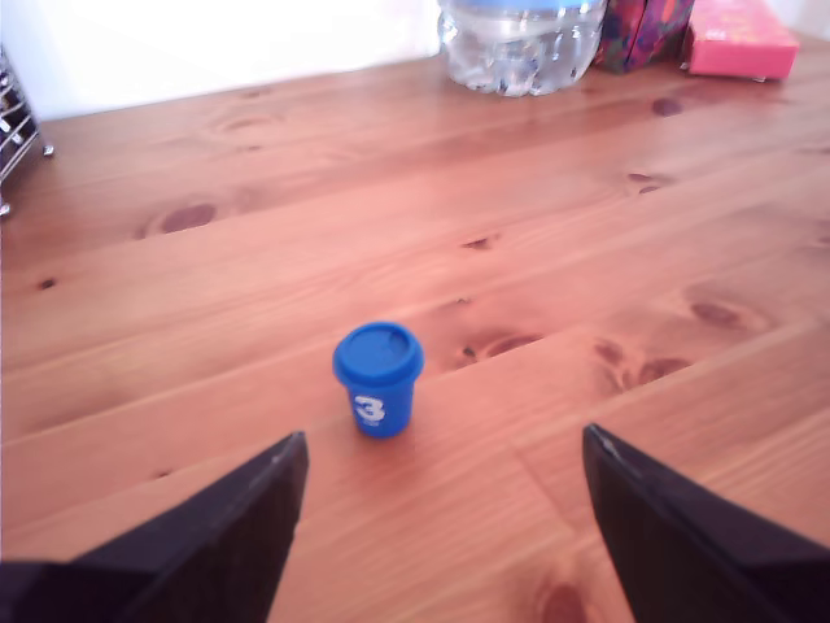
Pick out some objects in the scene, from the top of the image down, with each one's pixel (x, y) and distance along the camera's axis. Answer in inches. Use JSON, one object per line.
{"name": "dark floral box", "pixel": [636, 34], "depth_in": 21.7}
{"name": "pink box", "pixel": [735, 38], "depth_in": 21.5}
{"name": "clear plastic container", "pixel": [505, 47], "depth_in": 19.9}
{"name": "blue plastic cup", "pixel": [379, 365], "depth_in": 9.0}

